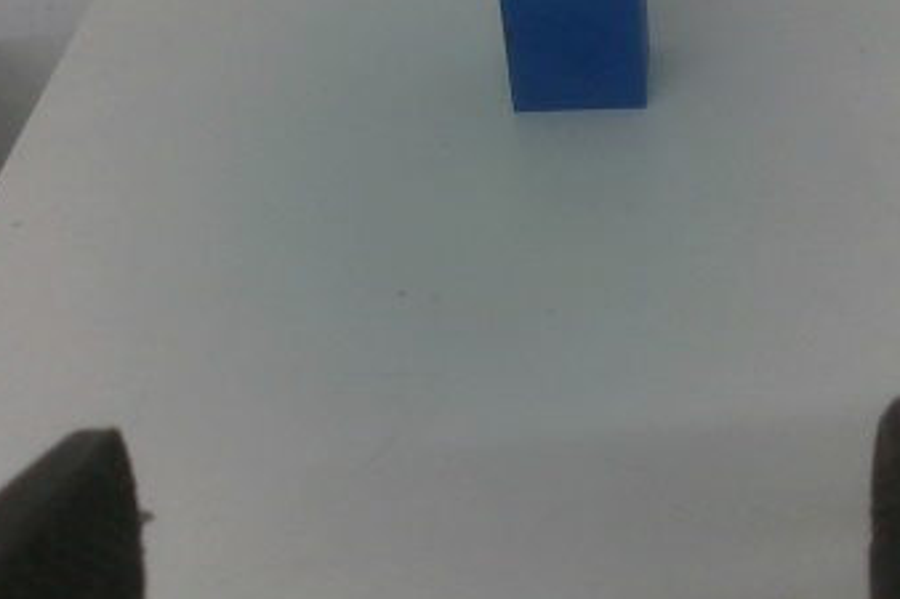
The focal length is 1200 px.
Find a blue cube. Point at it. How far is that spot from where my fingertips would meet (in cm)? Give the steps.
Where the fingertips would meet: pixel (515, 506), depth ≈ 11.9 cm
Blue cube: pixel (576, 17), depth ≈ 40.9 cm
Ahead = object depth - fingertip depth = 40.9 - 11.9 = 29.0 cm
Right of the fingertips ≈ 3.1 cm
Down from the fingertips ≈ -9.1 cm
Distance = sqrt(ahead^2 + right^2 + down^2) = sqrt(29.0^2 + 3.1^2 + (-9.1)^2) = 30.6 cm
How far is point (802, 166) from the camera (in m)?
0.392
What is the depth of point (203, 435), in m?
0.326
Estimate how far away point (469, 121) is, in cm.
44.3
